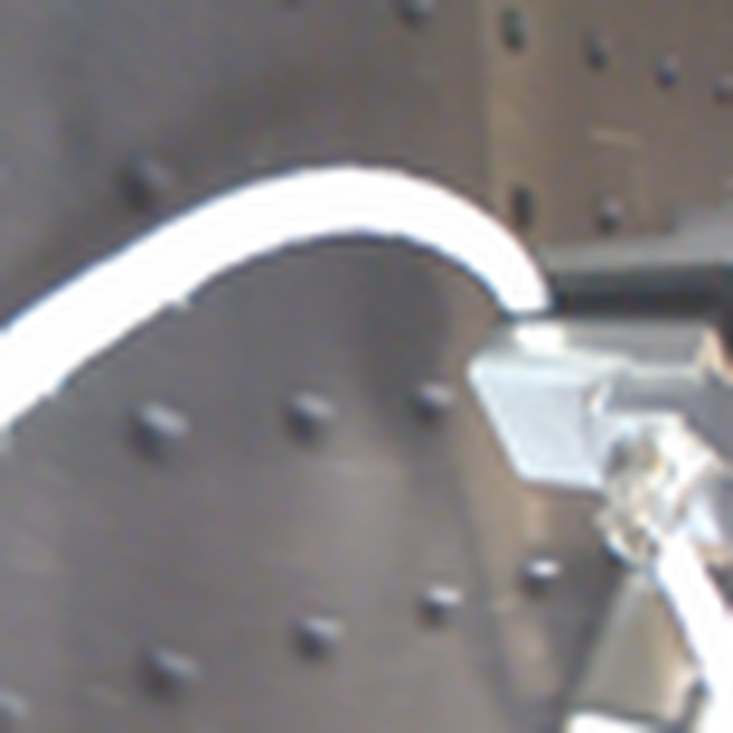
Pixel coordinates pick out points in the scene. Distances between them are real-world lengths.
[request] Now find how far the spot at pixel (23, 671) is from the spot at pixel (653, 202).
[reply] 14.4 cm
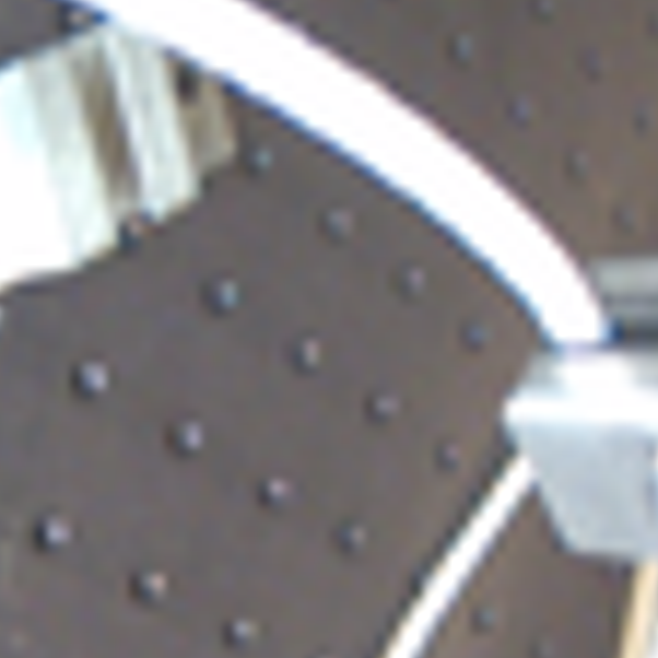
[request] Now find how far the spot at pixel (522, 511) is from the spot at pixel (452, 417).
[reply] 3.4 cm
